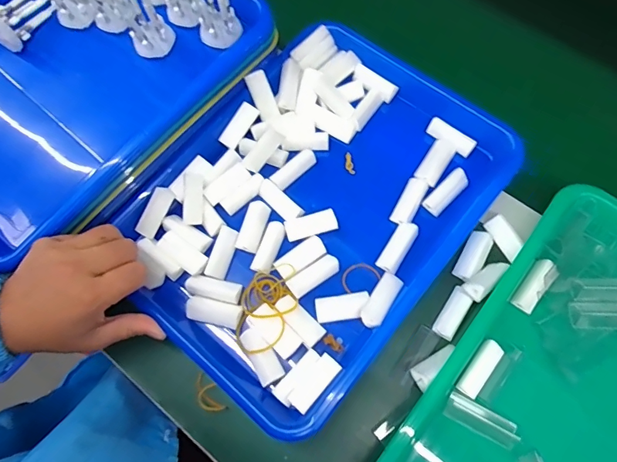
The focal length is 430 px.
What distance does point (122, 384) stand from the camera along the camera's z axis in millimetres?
355

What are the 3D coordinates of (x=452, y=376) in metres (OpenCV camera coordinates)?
(0.111, 0.113, 0.332)

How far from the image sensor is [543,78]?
1.887 feet

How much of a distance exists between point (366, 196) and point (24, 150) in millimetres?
316

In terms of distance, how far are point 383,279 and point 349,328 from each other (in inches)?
1.92

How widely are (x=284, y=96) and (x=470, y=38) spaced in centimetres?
30.9

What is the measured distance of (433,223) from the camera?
390mm

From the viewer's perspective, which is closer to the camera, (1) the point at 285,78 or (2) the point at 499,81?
(1) the point at 285,78

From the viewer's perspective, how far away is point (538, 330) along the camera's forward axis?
35.1 centimetres

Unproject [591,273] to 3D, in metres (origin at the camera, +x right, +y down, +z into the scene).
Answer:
(0.229, 0.034, 0.348)

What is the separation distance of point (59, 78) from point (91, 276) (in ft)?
0.756

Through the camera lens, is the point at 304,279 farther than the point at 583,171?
No

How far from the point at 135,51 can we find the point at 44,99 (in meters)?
0.099

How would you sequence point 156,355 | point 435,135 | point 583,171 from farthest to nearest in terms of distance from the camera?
point 583,171
point 435,135
point 156,355

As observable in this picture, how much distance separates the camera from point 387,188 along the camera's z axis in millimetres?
400

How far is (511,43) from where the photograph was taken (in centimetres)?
57.1

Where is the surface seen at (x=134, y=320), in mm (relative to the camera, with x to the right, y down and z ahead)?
(-136, 70, 334)

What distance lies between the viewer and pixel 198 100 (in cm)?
38.5

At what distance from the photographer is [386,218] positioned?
0.391 m

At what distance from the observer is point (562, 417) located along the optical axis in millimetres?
332

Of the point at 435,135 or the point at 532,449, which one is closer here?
the point at 532,449

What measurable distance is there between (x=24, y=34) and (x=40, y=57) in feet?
0.077

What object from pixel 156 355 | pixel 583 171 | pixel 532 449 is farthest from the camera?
pixel 583 171
